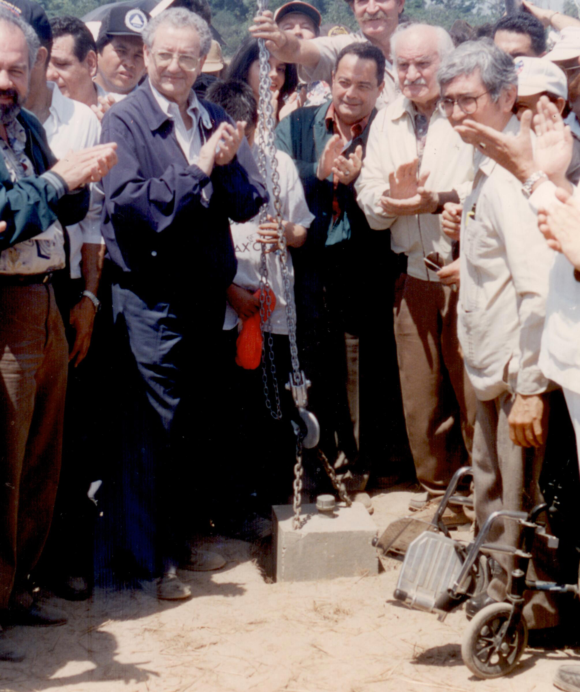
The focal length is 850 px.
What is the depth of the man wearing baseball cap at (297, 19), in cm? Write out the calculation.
Edge pixels: (274, 19), (321, 19)
Physical span ~ 36.6 cm
Span in the image = 321 - 274 = 47 px
Depth = focal length * physical span / span in the image = 850 * 36.6 / 47 = 661.9 cm
